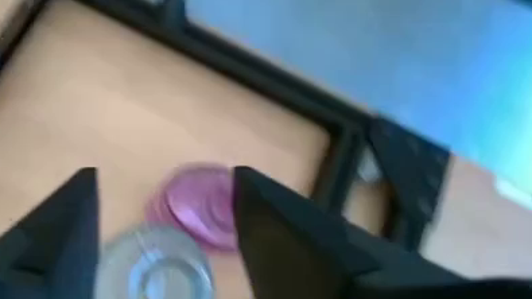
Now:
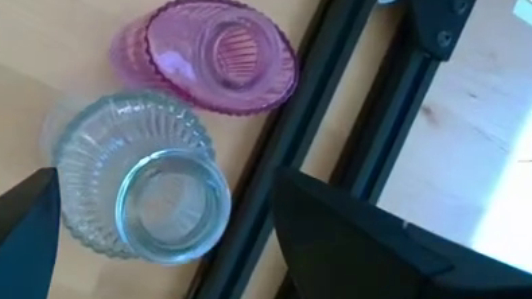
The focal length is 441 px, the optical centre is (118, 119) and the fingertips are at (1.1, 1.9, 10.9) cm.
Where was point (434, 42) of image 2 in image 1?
[416, 209]
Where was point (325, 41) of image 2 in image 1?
[320, 205]
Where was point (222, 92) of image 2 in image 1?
[220, 233]
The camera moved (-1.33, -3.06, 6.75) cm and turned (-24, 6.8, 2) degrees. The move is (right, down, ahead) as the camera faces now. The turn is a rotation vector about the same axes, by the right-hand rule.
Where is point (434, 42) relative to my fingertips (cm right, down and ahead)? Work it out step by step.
Match in image 1: (416, 209)
Lens distortion: small
Corrected for the turn = (416, 209) rotated by (24, -6.8, -2) degrees = (346, 12)
Disparity in x = 346 - 434 = -88 px
Pixels from centre = 346 - 118 = 228 px
Depth = (focal length * move right - pixels from centre * move ahead) / disparity = (441 * (-1.33) - 228 * 6.75) / (-88) = (-586.53 - 1539) / (-88) = -2125.53 / (-88) = 24.2 cm
Right of the camera: about 17.6 cm
Down from the camera: about -4.3 cm
Offset = (right, down, depth) - fingertips = (17.6, -4.3, 24.2) - (1.1, 1.9, 10.9) = (16.5, -6.2, 13.3) cm
Between the fingers? no
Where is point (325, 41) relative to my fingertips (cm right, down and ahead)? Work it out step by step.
Match in image 1: (320, 205)
Lens distortion: small
Corrected for the turn = (320, 205) rotated by (24, -6.8, -2) degrees = (260, 12)
Disparity in x = 260 - 325 = -65 px
Pixels from centre = 260 - 118 = 142 px
Depth = (focal length * move right - pixels from centre * move ahead) / disparity = (441 * (-1.33) - 142 * 6.75) / (-65) = (-586.53 - 958.5) / (-65) = -1545.03 / (-65) = 23.8 cm
Right of the camera = (x - centre x) * depth / focal length = (325 - 118) * 23.8 / 441 = 11.2 cm
Down from the camera = (y - centre y) * depth / focal length = (41 - 119) * 23.8 / 441 = -4.2 cm
Offset = (right, down, depth) - fingertips = (11.2, -4.2, 23.8) - (1.1, 1.9, 10.9) = (10.1, -6.1, 12.9) cm
Between the fingers? no
